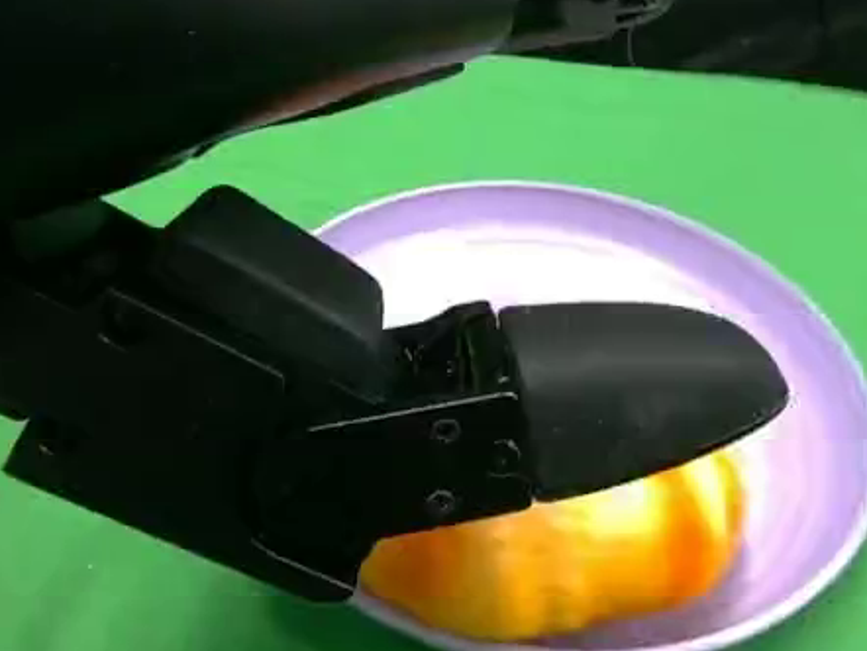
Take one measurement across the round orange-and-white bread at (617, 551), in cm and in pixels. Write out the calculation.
True size: about 8.4 cm
Opposite edges: (401, 610), (745, 517)
Size in pixels = sqrt((745 - 401)^2 + (610 - 517)^2) = 356 px
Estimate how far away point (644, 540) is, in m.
0.166
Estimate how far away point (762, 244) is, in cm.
35.3
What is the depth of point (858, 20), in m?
0.844
